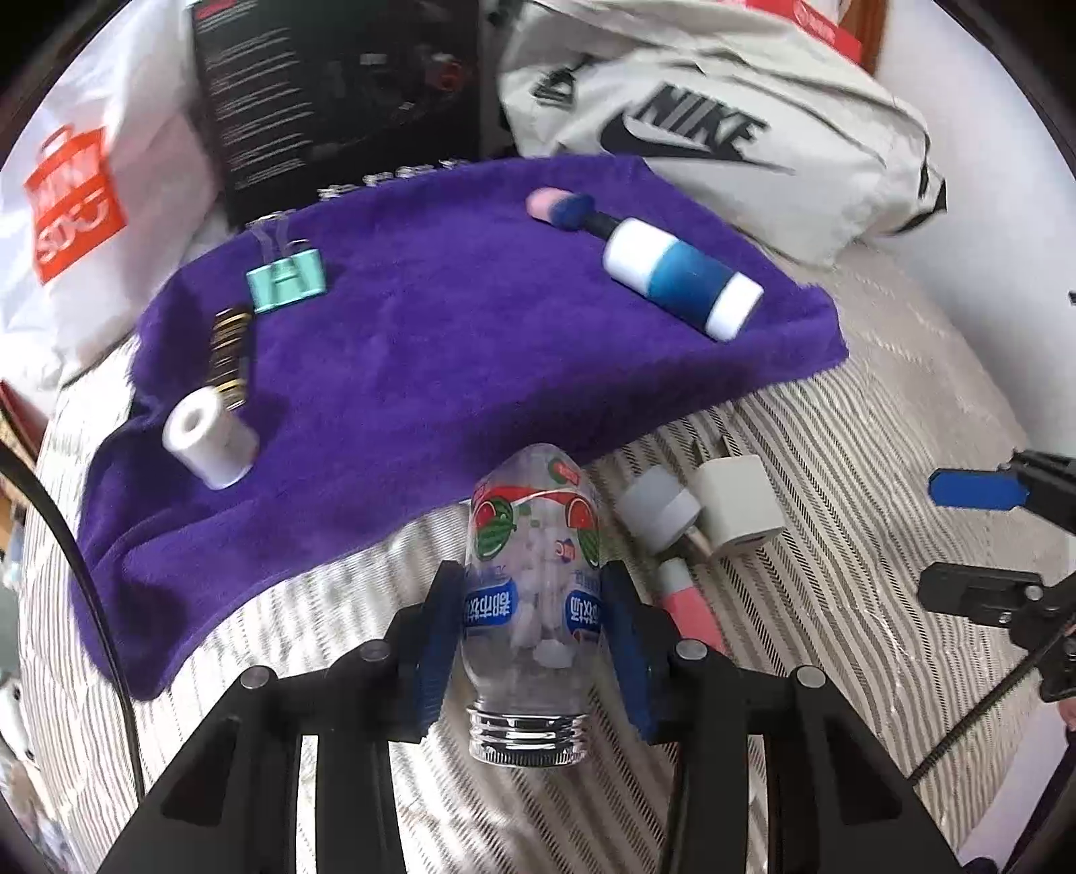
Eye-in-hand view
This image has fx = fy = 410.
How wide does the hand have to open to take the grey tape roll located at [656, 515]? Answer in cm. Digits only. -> 2.3
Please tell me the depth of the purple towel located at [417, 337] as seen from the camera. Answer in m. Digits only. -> 0.178
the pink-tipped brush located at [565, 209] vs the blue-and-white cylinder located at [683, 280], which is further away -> pink-tipped brush
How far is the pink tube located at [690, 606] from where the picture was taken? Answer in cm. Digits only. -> 11.8
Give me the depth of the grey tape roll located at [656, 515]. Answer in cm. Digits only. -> 12.4
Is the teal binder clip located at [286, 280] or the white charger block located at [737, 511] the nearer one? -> white charger block
